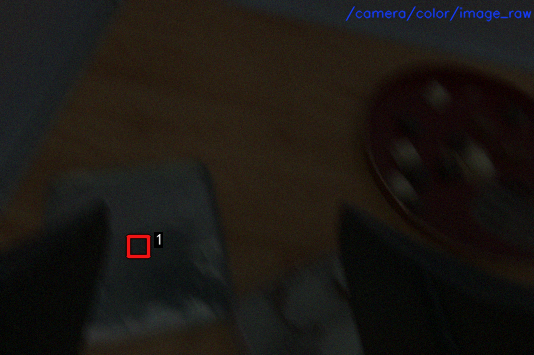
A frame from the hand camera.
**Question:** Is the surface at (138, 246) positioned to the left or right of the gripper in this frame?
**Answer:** left

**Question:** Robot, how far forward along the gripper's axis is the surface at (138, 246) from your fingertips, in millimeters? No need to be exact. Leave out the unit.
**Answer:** 132

